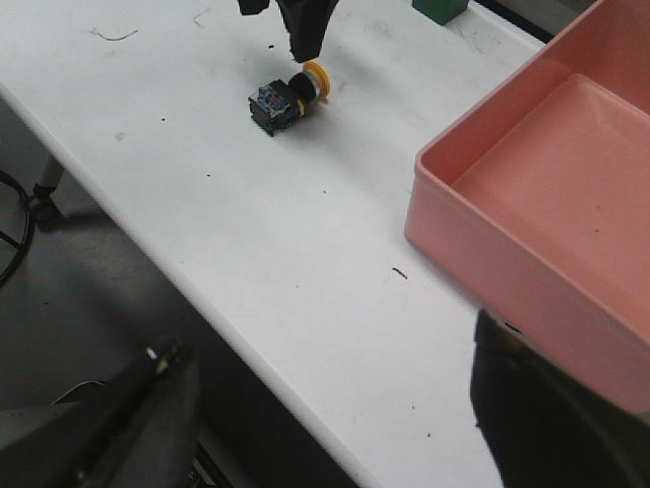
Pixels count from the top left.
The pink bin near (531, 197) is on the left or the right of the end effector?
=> Right for the pink bin near (531, 197).
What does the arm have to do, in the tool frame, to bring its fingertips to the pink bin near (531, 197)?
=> Go 18.5 cm to the right, 6.0 cm down and 34.3 cm forward.
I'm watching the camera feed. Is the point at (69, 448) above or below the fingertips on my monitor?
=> In the photo, the point at (69, 448) is below the fingertips.
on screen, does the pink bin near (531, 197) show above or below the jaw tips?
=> In the 2D image, the pink bin near (531, 197) is above the jaw tips.
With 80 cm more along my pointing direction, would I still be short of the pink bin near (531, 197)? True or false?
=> false
